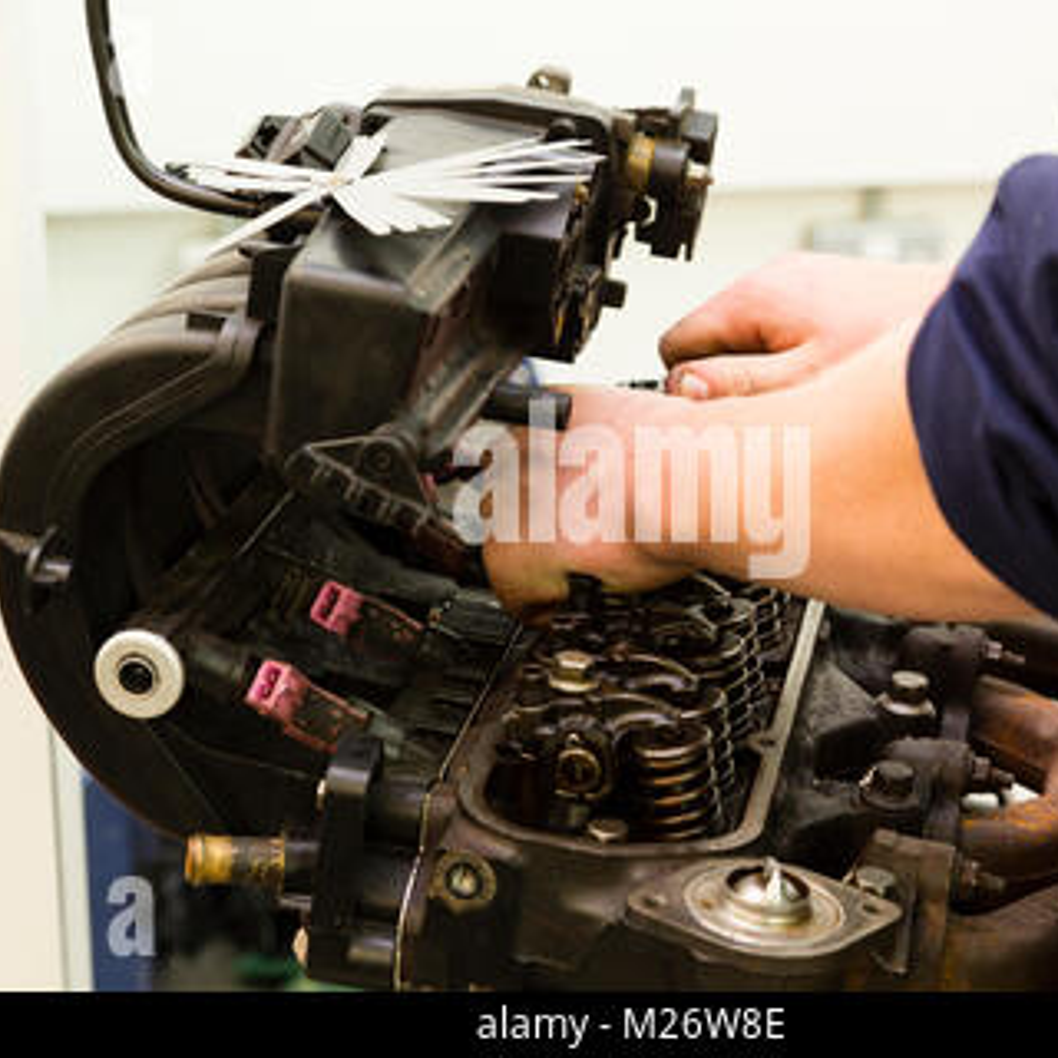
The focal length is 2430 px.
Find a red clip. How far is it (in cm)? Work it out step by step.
Pixel: (302, 705)
Edges: (252, 682), (362, 729)
Span in the image = √((362 - 252)² + (729 - 682)²) = 120 px
Physical span ≈ 5.4 cm
Distance from the camera = focal length × physical span / span in the image = 2430 × 5.4 / 120 = 109.3 cm
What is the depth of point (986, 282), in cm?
92.8
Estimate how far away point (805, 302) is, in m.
1.25
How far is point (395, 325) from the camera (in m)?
0.96
